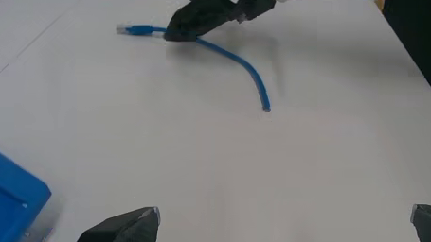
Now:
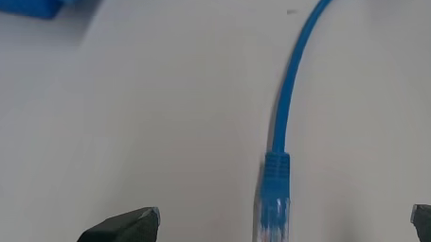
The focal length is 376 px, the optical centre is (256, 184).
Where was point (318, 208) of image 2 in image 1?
out of view
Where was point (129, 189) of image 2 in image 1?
out of view
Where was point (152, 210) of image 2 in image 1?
on the gripper
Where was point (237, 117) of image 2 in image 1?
out of view
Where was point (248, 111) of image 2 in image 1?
out of view
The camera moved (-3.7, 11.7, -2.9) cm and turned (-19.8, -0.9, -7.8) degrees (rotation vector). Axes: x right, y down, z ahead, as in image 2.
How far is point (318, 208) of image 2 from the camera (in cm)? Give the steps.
Same point in image 1: out of view, so can't triangulate
Depth by eye ~ 14.6 cm
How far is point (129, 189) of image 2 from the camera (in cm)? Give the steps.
Same point in image 1: out of view, so can't triangulate
Depth by eye ~ 14.6 cm
